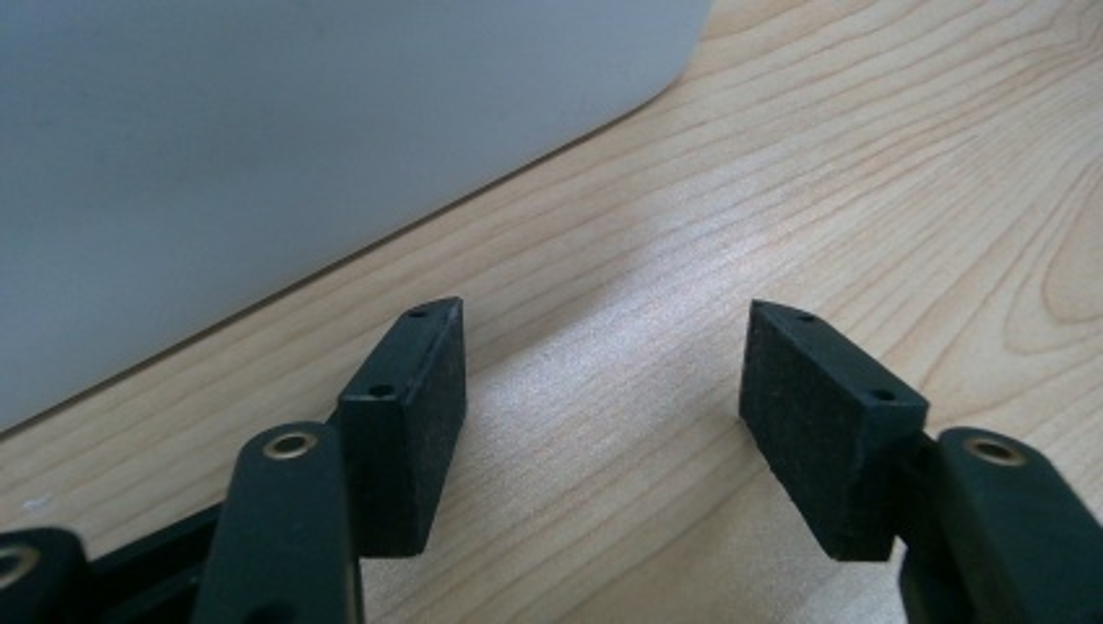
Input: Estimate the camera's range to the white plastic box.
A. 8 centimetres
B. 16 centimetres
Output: A
